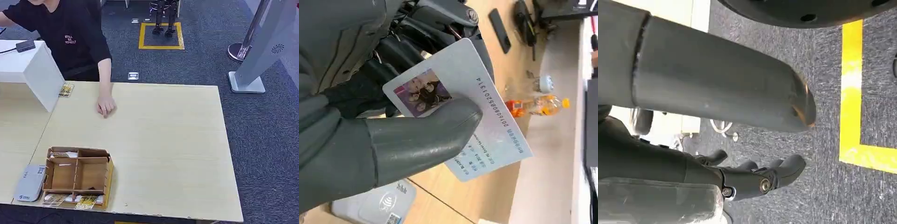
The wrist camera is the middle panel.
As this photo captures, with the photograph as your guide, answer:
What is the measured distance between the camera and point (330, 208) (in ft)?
0.97

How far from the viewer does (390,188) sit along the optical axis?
1.116 feet

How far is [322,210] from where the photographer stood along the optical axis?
0.29 m

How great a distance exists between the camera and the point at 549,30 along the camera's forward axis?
3.973 ft

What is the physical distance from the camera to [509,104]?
724 mm
